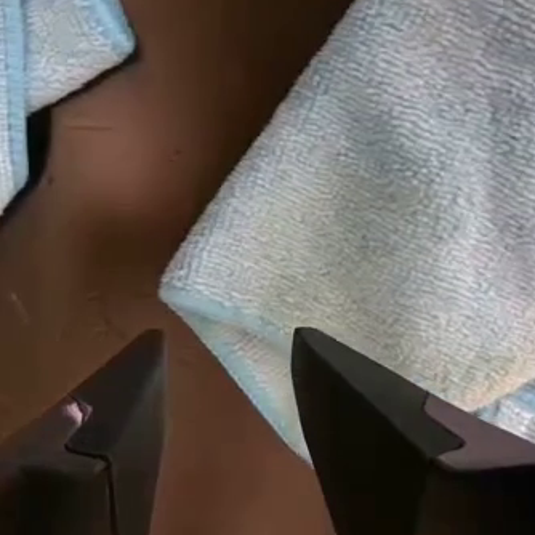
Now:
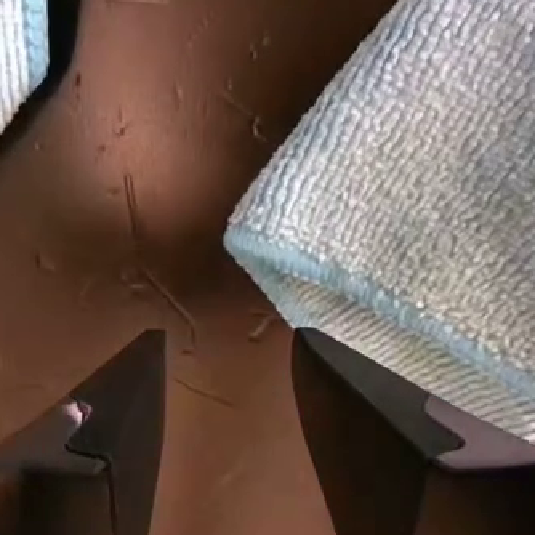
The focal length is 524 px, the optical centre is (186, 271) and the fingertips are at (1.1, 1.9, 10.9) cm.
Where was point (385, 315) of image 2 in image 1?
[275, 342]
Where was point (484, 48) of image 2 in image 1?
[318, 162]
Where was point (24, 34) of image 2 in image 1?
[10, 157]
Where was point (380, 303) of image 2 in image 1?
[270, 334]
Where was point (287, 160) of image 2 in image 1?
[197, 238]
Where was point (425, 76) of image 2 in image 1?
[283, 180]
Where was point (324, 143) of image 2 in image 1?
[221, 225]
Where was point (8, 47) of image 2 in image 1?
out of view
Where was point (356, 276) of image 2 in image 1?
[252, 316]
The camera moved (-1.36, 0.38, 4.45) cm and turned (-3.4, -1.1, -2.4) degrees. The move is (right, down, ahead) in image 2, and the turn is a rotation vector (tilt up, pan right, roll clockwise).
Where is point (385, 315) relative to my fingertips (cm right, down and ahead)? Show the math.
Same point in image 1: (275, 342)
Lens distortion: small
Corrected for the turn = (275, 342) rotated by (3.4, 1.1, 2.4) degrees = (282, 315)
Disparity in x = 282 − 385 = -103 px
Pixels from centre = 282 − 186 = 96 px
Depth = (focal length × move right − pixels from centre × move ahead) / disparity = (524 × (-1.36) − 96 × 4.45) / (-103) = (-712.64 − 427.2) / (-103) = -1139.84 / (-103) = 11.1 cm
Right of the camera = (x − centre x) × depth / focal length = (385 − 186) × 11.1 / 524 = 4.2 cm
Down from the camera = (y − centre y) × depth / focal length = (315 − 271) × 11.1 / 524 = 0.9 cm
From the fingertips = (right, down, depth) − fingertips = (4.2, 0.9, 11.1) − (1.1, 1.9, 10.9) = (3.1, -1.0, 0.2) cm
Between the fingers? maybe
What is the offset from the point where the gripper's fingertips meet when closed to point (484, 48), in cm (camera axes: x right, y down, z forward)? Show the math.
Same point in image 1: (318, 162)
Lens distortion: small
Corrected for the turn = (318, 162) rotated by (3.4, 1.1, 2.4) degrees = (336, 134)
Disparity in x = 336 − 484 = -148 px
Pixels from centre = 336 − 186 = 150 px
Depth = (focal length × move right − pixels from centre × move ahead) / disparity = (524 × (-1.36) − 150 × 4.45) / (-148) = (-712.64 − 667.5) / (-148) = -1380.14 / (-148) = 9.3 cm
Right of the camera = (x − centre x) × depth / focal length = (484 − 186) × 9.3 / 524 = 5.3 cm
Down from the camera = (y − centre y) × depth / focal length = (48 − 271) × 9.3 / 524 = -4.0 cm
From the fingertips = (right, down, depth) − fingertips = (5.3, -4.0, 9.3) − (1.1, 1.9, 10.9) = (4.2, -5.9, -1.6) cm
Between the fingers? no
